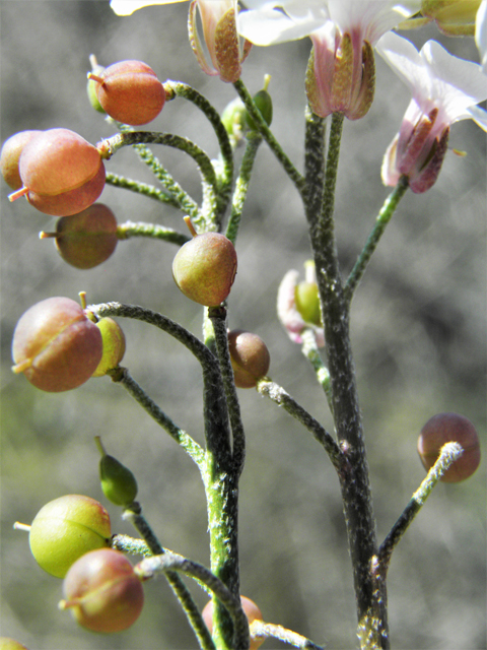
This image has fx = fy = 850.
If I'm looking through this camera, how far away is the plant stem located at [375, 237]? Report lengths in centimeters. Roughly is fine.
Looks like 6 centimeters.

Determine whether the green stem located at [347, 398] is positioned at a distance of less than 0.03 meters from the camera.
no

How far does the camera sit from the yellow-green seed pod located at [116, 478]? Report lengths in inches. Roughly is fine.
It's 2 inches away.

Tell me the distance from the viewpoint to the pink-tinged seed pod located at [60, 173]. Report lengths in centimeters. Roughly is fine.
It's roughly 5 centimeters from the lens.

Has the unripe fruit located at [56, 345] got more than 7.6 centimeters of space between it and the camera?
no

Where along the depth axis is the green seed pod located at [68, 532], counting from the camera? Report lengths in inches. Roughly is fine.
Maybe 2 inches.

